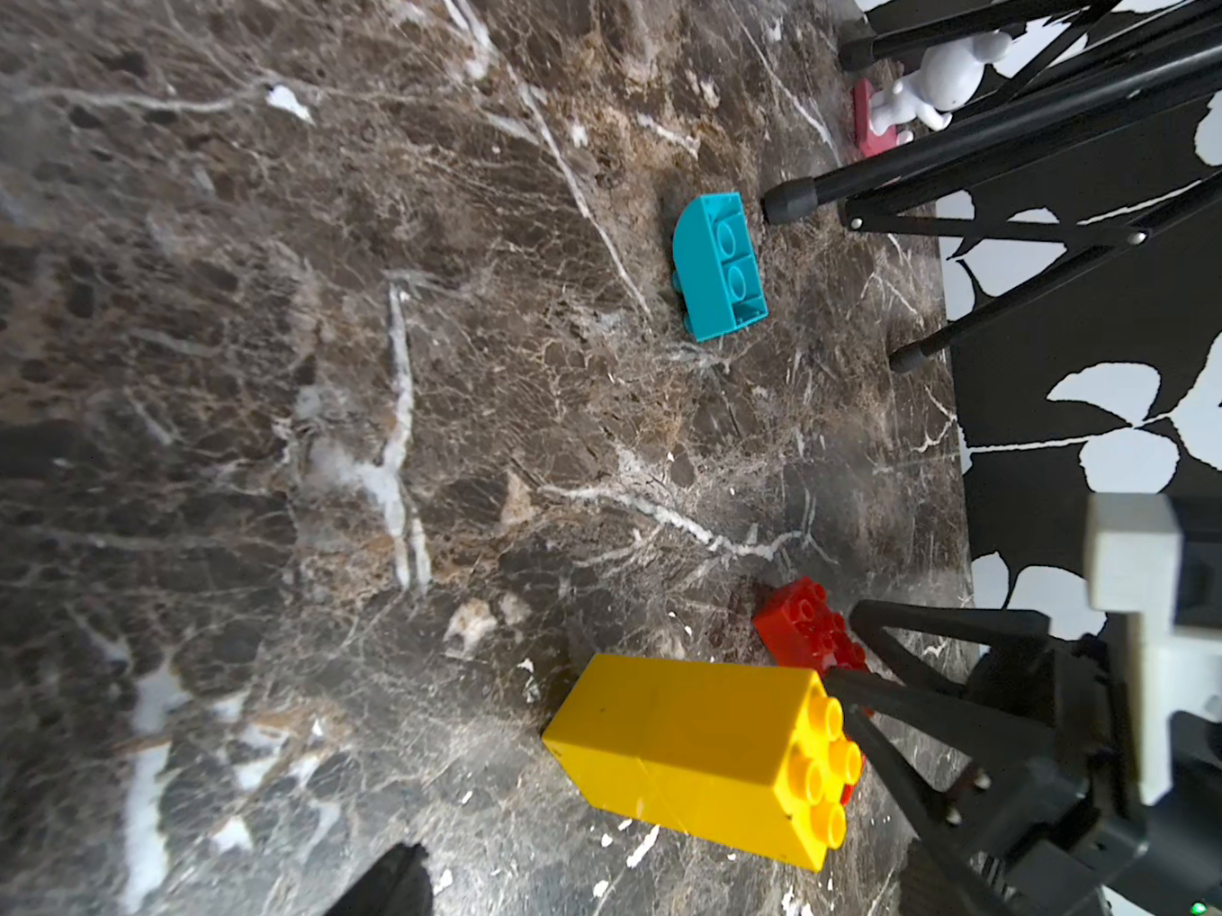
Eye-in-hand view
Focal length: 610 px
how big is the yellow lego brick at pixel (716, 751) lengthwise 0.082 metres
